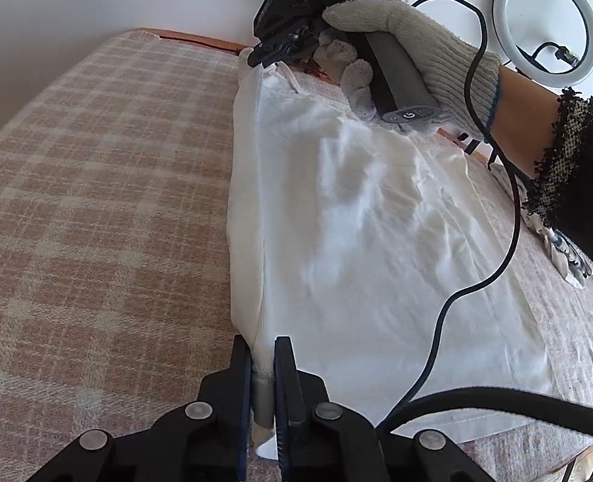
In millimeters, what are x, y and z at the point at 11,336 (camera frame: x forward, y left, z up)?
(114, 134, -45)

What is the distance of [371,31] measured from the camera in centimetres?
19.9

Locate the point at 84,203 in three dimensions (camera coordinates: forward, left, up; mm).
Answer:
(181, 131, 25)

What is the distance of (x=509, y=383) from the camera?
0.22 metres

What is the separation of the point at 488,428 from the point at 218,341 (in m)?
0.20

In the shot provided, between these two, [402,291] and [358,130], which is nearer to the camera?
[402,291]

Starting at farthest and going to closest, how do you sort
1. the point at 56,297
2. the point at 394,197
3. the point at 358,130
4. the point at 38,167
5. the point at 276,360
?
the point at 358,130, the point at 394,197, the point at 38,167, the point at 56,297, the point at 276,360

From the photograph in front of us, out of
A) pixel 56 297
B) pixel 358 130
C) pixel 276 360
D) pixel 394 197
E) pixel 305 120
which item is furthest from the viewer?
pixel 358 130

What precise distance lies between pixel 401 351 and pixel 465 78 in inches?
6.81

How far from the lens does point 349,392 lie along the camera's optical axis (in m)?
0.17

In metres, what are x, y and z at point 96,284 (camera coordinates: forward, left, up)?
(0.152, 0.103, -0.022)

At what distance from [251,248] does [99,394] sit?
96mm

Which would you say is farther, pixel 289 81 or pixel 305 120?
pixel 289 81

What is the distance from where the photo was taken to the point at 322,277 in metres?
0.21

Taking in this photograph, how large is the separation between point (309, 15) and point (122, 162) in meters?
0.18

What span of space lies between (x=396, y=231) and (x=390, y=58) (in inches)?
5.56

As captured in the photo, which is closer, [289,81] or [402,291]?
[402,291]

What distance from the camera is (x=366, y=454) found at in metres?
0.06

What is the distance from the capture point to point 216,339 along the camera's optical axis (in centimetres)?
16.1

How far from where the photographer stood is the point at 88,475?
4.6 centimetres

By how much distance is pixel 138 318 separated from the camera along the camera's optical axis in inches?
5.94

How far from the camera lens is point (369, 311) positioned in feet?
0.68

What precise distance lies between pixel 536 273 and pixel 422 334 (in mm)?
317
